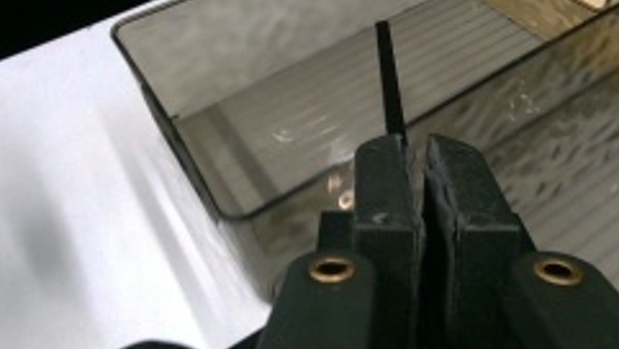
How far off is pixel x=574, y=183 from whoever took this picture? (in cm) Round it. 28 cm
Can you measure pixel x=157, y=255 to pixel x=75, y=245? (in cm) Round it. 5 cm
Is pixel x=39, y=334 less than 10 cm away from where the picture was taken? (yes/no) No
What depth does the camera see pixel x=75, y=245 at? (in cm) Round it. 31 cm
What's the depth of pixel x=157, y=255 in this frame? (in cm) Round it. 30 cm
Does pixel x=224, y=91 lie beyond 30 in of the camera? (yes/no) No
